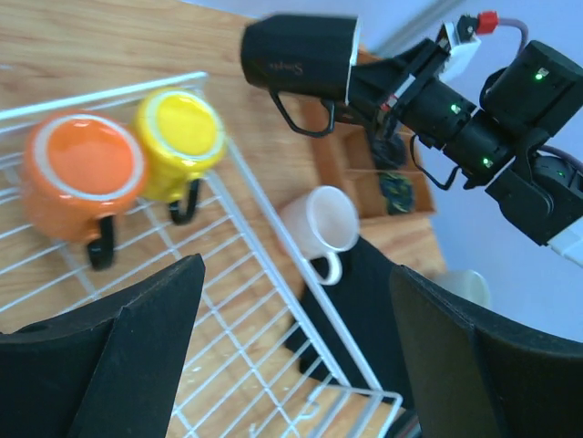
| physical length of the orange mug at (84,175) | 10.8 centimeters |
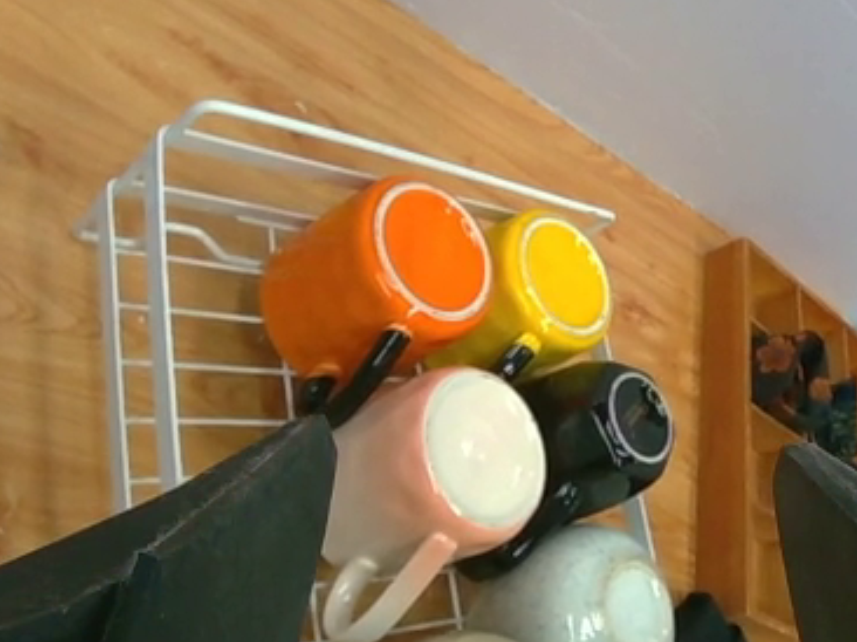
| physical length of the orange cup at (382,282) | 11.4 centimeters |
